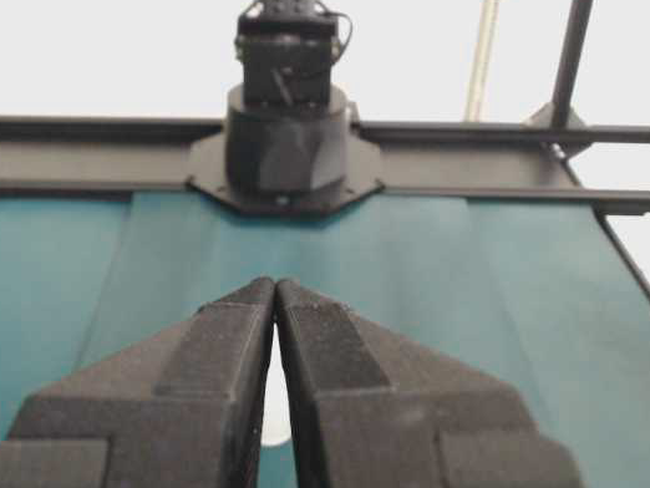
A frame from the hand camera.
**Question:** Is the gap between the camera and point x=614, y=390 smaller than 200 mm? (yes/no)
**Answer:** no

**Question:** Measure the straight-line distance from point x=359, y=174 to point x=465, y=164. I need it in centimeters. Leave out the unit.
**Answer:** 13.4

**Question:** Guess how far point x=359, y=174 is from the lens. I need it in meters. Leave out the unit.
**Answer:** 0.785

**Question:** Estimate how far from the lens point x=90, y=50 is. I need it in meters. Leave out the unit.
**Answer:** 1.020

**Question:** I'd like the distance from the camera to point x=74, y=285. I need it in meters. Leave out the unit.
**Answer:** 0.623

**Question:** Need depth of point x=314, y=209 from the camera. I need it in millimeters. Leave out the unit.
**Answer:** 716

